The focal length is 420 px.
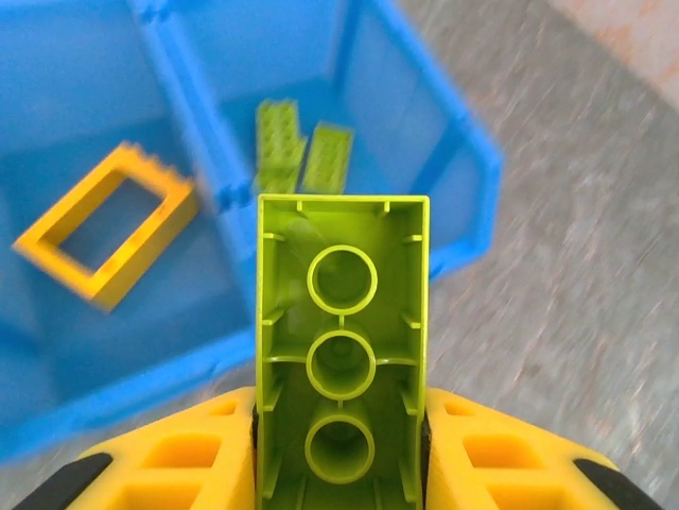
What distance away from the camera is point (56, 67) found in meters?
0.288

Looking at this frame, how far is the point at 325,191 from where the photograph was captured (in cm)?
33.2

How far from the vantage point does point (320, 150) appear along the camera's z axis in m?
0.345

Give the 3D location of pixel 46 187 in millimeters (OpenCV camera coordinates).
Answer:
(-216, -51, 309)

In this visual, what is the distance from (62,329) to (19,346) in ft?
0.090

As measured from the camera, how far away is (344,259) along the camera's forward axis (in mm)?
84

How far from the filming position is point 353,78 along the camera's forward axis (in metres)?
0.348

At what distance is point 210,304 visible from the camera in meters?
0.295

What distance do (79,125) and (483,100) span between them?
1.198 feet

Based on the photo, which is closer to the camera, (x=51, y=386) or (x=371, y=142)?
(x=51, y=386)

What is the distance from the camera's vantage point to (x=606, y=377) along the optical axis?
0.321 m

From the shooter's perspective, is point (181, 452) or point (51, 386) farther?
point (51, 386)

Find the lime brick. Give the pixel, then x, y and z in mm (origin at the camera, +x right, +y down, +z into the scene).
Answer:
(342, 319), at (1, 12, 77)

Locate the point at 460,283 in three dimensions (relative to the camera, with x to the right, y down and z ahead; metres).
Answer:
(0.101, 0.022, 0.333)

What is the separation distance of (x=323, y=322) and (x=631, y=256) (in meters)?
0.390

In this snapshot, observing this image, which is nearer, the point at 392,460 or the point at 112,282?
the point at 392,460

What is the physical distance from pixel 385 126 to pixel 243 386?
0.722 feet

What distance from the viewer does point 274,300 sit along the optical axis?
0.083 metres
